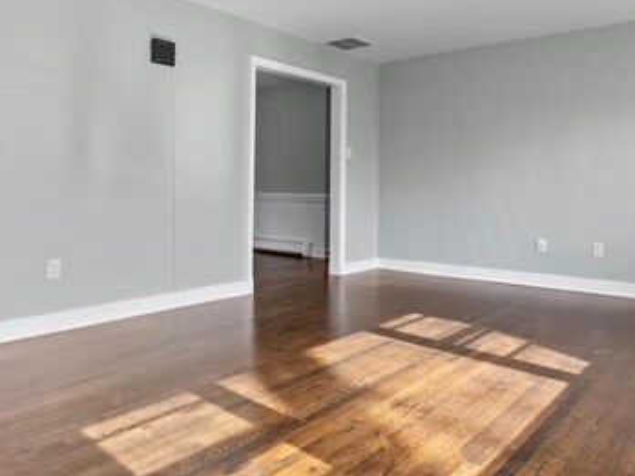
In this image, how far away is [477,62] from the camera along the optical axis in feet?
17.6

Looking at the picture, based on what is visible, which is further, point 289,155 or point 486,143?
point 289,155

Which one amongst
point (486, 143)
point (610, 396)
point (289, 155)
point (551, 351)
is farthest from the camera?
point (289, 155)

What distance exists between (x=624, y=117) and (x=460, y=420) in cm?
358

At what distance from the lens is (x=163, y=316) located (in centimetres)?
410

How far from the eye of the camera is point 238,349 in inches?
128

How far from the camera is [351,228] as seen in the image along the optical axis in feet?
19.8

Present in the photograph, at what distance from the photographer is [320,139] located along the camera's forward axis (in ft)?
23.6

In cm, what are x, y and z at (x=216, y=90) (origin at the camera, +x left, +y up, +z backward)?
(84, 125, -455)

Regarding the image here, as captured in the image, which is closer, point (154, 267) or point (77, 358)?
point (77, 358)

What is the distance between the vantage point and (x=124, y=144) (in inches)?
157

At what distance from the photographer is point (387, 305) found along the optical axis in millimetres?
4349

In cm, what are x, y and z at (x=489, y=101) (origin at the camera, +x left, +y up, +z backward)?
(-177, 140, -529)

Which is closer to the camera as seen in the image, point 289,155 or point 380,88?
point 380,88

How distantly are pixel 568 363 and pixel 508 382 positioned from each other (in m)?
0.49

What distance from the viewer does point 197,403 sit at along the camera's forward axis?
2.45 m

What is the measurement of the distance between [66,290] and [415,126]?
3.85m

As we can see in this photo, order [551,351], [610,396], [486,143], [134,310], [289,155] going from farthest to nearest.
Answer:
[289,155] → [486,143] → [134,310] → [551,351] → [610,396]

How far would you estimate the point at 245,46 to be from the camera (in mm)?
4755

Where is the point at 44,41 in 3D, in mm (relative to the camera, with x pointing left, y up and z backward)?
(1733, 1273, -3542)

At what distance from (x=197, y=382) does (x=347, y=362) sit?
2.54 feet

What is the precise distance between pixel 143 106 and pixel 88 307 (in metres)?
1.48

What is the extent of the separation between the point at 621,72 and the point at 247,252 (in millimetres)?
3682
